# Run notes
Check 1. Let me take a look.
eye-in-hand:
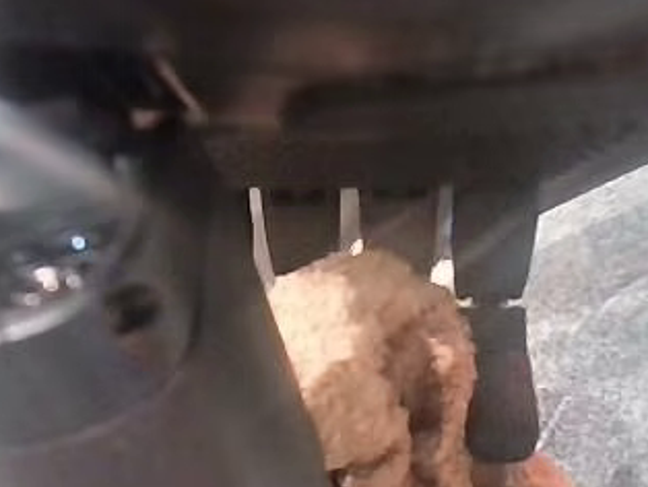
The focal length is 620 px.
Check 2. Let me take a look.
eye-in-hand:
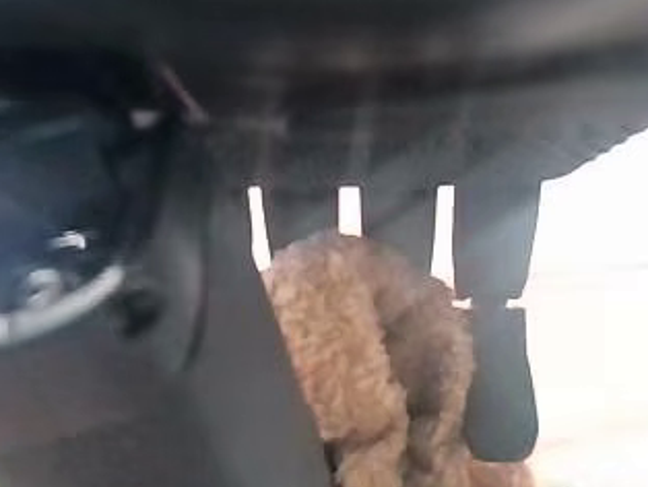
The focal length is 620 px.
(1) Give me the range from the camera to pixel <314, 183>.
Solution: 7 centimetres
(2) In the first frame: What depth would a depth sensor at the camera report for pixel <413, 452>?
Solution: 9 centimetres
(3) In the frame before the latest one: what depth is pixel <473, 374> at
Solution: 9 centimetres
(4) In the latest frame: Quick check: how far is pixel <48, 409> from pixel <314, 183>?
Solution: 3 centimetres
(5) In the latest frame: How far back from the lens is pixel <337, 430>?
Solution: 8 centimetres
